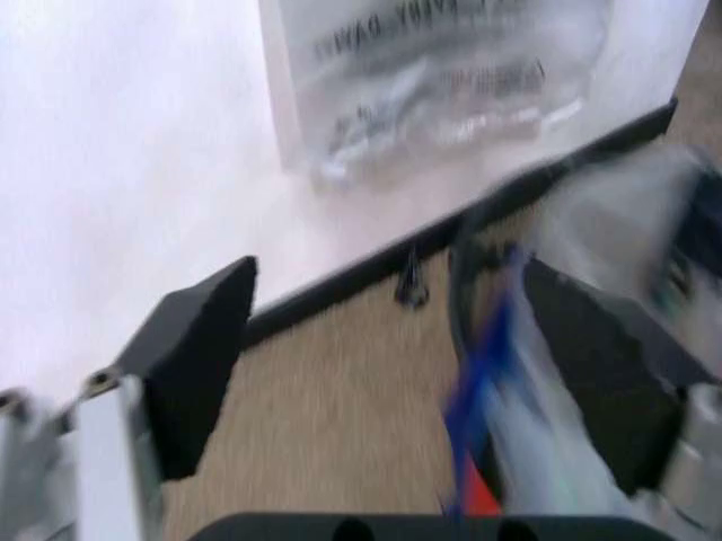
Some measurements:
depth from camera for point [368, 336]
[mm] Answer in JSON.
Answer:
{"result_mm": 561}
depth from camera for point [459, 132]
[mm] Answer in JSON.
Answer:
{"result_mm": 424}
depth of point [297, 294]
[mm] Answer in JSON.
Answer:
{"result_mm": 557}
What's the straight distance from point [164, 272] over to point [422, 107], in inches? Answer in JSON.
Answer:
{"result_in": 13.7}
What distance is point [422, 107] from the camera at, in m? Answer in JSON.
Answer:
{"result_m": 0.410}
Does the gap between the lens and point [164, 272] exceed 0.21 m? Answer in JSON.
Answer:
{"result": true}
